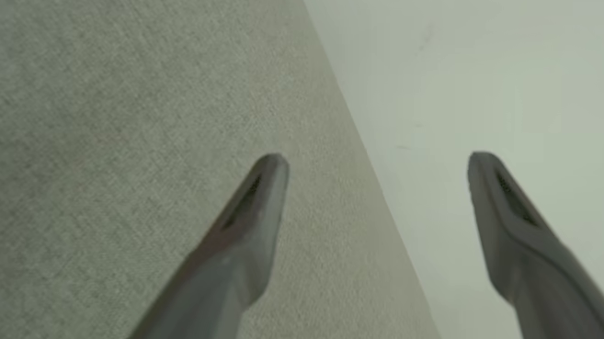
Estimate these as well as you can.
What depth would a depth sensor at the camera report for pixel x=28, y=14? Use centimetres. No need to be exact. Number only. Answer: 14
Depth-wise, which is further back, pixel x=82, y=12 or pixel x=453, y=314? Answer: pixel x=453, y=314
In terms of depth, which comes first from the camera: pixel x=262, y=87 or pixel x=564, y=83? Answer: pixel x=262, y=87
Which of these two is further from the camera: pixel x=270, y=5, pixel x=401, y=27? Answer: pixel x=401, y=27
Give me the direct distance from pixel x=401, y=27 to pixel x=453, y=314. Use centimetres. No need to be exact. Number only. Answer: 61
